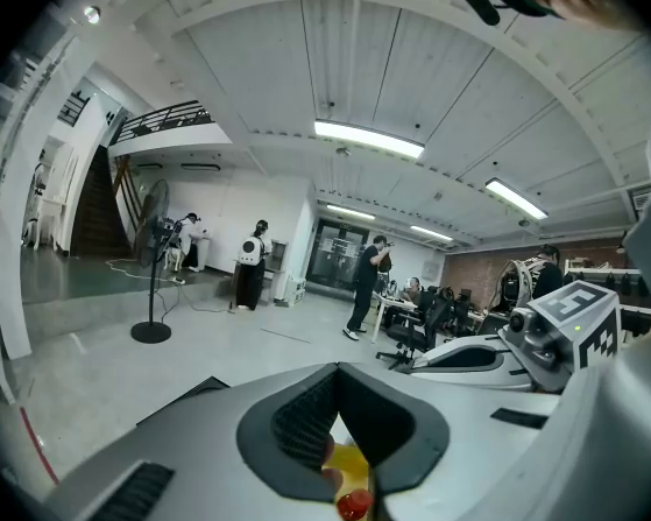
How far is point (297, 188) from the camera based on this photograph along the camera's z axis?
3.79 meters

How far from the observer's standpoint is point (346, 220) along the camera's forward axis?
5.06m

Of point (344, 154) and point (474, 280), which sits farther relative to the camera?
point (474, 280)

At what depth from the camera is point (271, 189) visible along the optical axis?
382.1cm

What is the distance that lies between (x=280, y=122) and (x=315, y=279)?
3855mm

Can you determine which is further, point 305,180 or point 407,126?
point 305,180

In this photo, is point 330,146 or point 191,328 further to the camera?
point 330,146

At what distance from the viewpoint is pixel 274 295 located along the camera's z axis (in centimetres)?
371.2

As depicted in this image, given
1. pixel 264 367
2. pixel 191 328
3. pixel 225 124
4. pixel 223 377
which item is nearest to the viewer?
pixel 223 377

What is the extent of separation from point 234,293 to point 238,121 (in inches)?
123.91

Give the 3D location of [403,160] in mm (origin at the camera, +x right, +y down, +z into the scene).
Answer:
(1188, -1592, 2411)

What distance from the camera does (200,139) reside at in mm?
2652

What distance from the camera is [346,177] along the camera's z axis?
3.48 metres

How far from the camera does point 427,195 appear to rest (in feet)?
10.28

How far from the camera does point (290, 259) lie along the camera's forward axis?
3.85 meters

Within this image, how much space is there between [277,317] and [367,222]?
3.55m

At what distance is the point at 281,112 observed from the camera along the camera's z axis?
2.02m

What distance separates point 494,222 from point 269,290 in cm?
519.3

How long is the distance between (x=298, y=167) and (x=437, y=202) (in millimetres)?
3014

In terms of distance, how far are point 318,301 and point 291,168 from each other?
3.42 m

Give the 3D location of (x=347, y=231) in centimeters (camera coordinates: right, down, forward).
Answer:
(63.6, -85.3, 505.6)

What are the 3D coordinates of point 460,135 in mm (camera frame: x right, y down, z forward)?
(1562, -1530, 1516)

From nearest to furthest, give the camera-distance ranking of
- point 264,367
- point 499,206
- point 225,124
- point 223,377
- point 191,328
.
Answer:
point 223,377 → point 264,367 → point 191,328 → point 225,124 → point 499,206
